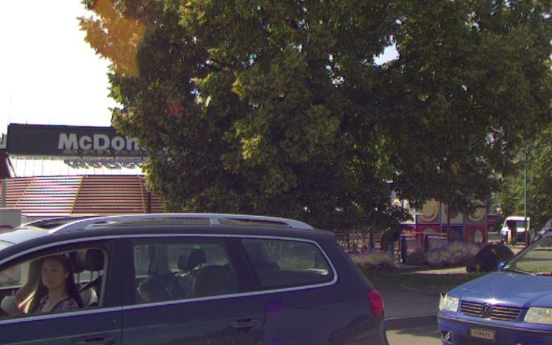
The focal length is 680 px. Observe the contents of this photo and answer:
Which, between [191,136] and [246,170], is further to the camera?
[191,136]

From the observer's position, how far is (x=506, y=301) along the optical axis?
250 inches

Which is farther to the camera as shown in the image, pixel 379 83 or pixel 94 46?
pixel 94 46

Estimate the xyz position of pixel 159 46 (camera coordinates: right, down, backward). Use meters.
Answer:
(-2.68, -2.77, -15.54)

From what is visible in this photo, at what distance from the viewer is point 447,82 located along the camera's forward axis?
44.6 feet

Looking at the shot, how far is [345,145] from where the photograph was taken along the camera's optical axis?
1445 cm

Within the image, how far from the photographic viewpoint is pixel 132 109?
14076 mm

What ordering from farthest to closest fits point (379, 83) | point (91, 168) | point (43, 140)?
point (43, 140) → point (91, 168) → point (379, 83)

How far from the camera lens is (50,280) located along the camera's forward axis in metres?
3.95

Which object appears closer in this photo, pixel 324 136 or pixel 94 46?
pixel 324 136

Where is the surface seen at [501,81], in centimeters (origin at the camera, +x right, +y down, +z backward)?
(403, -157, -1275)

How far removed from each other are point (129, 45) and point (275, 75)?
12.5ft

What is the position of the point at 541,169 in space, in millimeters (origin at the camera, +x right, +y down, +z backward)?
(14163, -133, -37960)

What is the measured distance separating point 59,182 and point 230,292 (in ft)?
65.7

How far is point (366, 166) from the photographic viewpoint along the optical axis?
56.2ft

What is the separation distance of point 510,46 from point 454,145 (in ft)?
7.11

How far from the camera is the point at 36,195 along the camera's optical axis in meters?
22.7

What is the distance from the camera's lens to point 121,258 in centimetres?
391

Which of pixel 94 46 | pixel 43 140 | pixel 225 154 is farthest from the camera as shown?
pixel 43 140

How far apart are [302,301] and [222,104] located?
9391 millimetres

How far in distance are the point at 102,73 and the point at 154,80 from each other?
123cm

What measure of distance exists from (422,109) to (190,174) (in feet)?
18.1

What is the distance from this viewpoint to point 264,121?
12.6 meters
